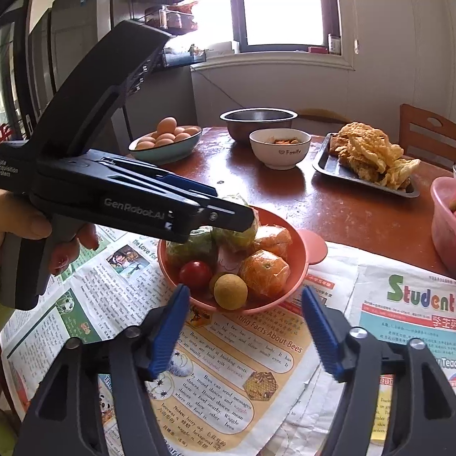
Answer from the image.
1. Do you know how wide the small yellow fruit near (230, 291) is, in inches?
1.0 in
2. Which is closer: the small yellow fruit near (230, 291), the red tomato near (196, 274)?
The small yellow fruit
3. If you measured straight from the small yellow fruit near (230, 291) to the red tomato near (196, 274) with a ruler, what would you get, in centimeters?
4.2 cm
